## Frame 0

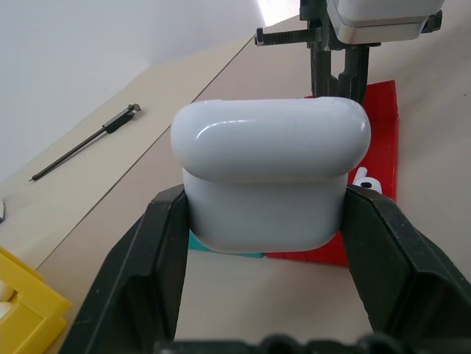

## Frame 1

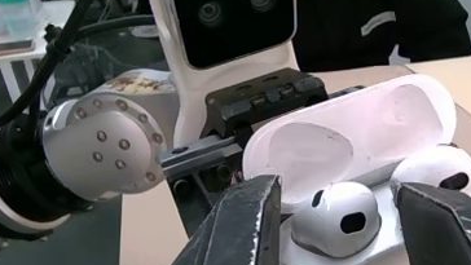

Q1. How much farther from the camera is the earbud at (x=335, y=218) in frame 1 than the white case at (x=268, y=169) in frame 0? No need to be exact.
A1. 0.03 m.

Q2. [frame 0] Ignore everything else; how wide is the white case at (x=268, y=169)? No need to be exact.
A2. 0.05 m.

